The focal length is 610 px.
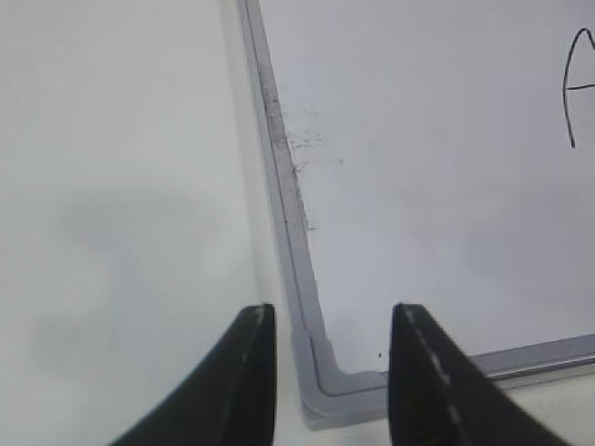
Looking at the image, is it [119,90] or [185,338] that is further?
[119,90]

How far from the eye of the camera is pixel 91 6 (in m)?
0.533

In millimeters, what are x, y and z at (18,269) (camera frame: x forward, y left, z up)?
(380, 167, -27)

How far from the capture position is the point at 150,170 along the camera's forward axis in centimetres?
42.1

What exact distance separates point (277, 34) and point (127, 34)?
12.5 cm

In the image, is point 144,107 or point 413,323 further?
point 144,107

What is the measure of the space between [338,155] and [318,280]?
9.9 cm

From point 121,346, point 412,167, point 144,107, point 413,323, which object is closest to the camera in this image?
point 413,323

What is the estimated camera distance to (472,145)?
412 mm

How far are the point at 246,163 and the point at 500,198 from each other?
170mm

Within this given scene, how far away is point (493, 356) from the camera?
328mm

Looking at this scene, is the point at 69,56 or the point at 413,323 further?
the point at 69,56

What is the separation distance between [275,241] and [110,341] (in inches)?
4.32

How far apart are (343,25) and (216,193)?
0.628ft

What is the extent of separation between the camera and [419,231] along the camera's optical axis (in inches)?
14.76

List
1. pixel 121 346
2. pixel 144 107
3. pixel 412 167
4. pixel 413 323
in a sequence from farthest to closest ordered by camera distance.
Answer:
pixel 144 107 → pixel 412 167 → pixel 121 346 → pixel 413 323

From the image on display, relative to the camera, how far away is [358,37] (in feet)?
1.591

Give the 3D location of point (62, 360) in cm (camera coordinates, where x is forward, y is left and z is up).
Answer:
(34.4, 12.6, -7.4)

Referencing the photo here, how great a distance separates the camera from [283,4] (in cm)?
51.6

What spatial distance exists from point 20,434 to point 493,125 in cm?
34.0

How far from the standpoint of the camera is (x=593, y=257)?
0.358m

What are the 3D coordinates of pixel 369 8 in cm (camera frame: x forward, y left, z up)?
(50.7, -6.1, 18.1)

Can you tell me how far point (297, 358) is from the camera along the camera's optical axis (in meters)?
0.331
